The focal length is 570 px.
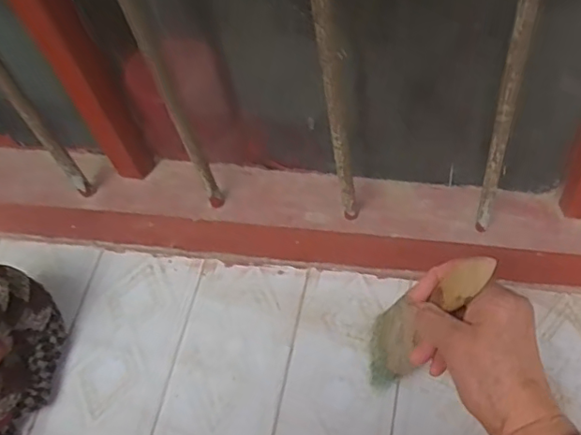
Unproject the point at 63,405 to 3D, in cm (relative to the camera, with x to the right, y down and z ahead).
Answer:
(-18.3, 16.0, 50.6)

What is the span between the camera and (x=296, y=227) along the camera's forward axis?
50.6 centimetres

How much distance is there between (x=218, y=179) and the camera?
55.9 cm

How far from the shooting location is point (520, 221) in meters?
0.475

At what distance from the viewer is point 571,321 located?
1.528ft

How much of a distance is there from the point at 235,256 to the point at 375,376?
0.184 meters

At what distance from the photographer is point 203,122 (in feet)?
1.925

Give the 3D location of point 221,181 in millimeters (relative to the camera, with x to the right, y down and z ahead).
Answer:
(-56, -28, 557)

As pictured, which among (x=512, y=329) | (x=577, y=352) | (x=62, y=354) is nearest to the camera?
(x=512, y=329)

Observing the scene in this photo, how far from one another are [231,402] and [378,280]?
0.169m

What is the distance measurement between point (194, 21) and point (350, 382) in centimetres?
32.5

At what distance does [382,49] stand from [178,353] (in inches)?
11.90

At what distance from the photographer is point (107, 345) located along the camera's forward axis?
533 mm

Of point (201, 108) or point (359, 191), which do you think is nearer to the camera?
point (359, 191)

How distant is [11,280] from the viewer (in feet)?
1.634

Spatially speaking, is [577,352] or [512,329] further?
[577,352]

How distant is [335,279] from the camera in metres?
0.533

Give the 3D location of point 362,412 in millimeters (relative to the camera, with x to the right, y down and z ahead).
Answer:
(59, 163, 454)

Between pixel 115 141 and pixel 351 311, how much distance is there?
24.3 centimetres

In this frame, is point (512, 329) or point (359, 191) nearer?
point (512, 329)

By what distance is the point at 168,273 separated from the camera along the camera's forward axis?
566 mm

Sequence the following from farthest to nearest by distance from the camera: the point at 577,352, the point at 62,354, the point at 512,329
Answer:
the point at 62,354 → the point at 577,352 → the point at 512,329

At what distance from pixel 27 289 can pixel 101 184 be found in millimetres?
115
